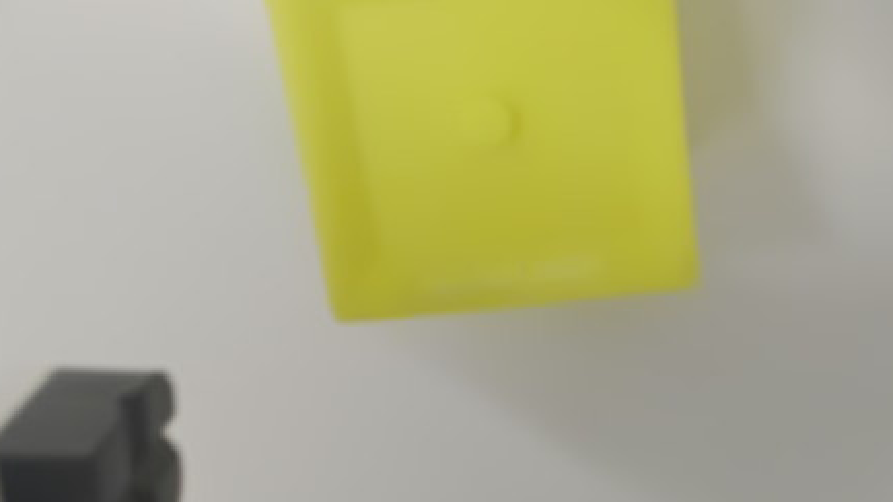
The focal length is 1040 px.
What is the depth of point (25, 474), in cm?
8.6
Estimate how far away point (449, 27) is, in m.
0.142
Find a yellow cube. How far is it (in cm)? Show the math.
Pixel: (480, 52)
Opposite edges: (294, 122), (679, 86)
Size in the image = √((679 − 294)² + (122 − 86)²) = 387 px
True size ≈ 5.4 cm
Distance from the camera = focal length × true size / size in the image = 1040 × 5.4 / 387 = 14.5 cm
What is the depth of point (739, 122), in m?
0.199
